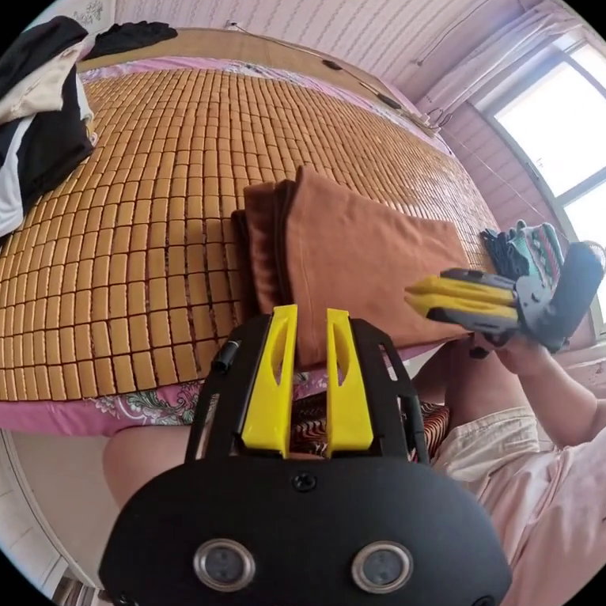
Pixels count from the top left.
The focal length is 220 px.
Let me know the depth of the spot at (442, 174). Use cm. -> Approx. 85.4 cm
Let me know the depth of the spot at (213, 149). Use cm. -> Approx. 36.9 cm
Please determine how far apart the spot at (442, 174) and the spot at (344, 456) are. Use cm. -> Approx. 123.9 cm
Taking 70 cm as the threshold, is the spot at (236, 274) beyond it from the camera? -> No
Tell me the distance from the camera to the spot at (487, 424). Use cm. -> Approx. 30.4 cm
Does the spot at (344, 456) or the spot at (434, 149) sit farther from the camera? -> The spot at (434, 149)
